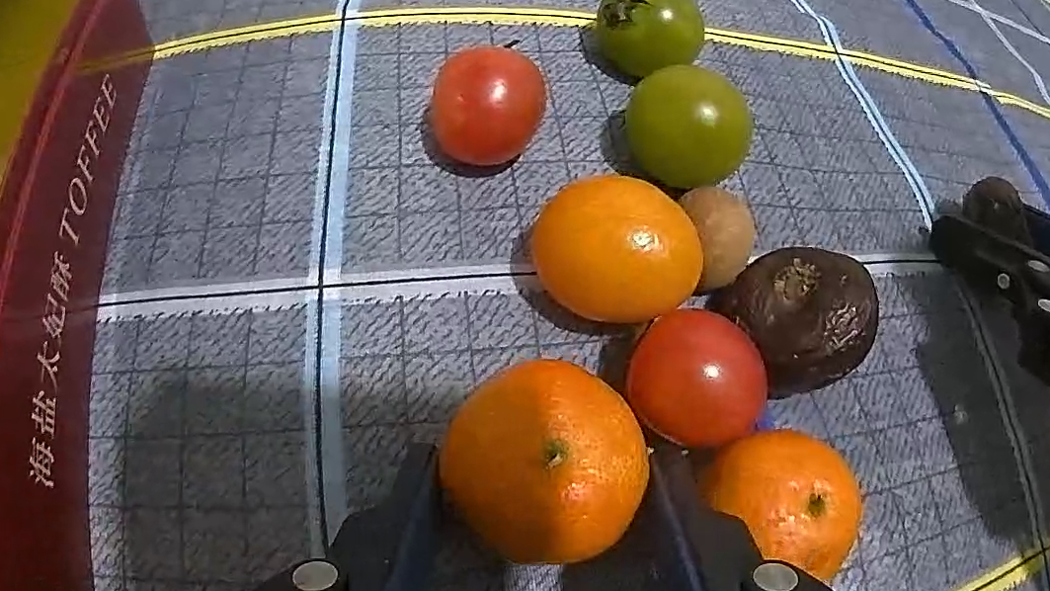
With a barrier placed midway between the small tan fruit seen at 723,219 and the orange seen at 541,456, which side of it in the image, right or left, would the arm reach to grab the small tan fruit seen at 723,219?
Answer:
right
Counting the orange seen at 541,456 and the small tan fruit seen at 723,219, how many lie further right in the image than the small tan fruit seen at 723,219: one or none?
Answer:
none
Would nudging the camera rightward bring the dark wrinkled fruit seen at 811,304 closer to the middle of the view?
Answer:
yes
